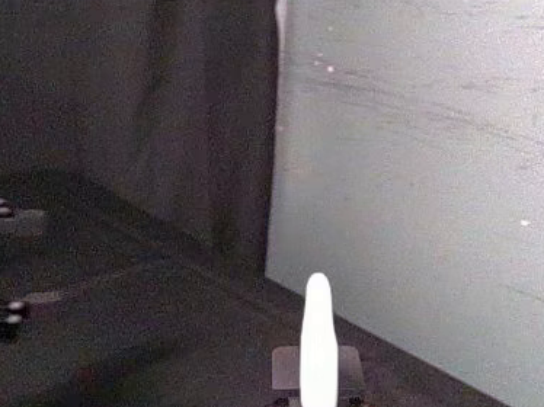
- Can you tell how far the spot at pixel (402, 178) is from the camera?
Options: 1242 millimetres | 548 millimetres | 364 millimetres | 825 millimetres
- 825 millimetres
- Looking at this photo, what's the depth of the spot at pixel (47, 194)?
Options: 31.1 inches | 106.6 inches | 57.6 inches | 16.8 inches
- 31.1 inches
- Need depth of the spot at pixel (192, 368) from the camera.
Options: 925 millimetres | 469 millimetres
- 469 millimetres
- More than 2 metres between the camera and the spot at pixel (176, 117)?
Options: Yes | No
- No
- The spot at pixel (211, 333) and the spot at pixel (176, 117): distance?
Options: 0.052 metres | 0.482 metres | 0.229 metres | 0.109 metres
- 0.482 metres
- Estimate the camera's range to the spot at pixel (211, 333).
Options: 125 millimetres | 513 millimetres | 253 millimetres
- 513 millimetres
